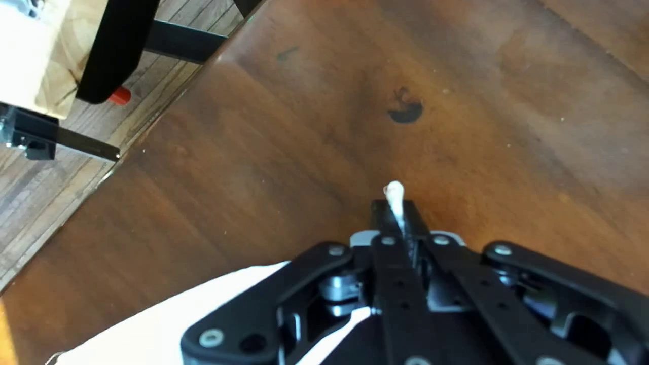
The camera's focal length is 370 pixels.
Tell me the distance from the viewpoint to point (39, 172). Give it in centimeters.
106.7 centimeters
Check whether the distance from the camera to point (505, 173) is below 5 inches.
No
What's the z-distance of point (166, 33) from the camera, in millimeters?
927 millimeters
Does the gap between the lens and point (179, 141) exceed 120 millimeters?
Yes
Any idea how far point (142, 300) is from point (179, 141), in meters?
0.101 meters
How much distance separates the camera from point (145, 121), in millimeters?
1044 millimeters
